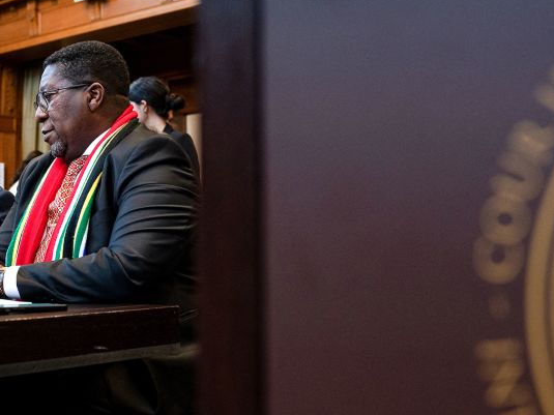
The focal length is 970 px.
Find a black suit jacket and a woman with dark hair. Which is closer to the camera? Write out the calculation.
Black suit jacket: at (123, 232), depth ≈ 224.1 cm
Woman with dark hair: at (162, 113), depth ≈ 393.4 cm
Compare the depths: 224.1 < 393.4
Answer: black suit jacket
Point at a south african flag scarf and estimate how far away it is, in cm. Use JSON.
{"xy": [75, 208], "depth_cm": 243.5}
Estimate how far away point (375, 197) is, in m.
0.860
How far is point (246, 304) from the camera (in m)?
0.897
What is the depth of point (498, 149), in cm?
82.6
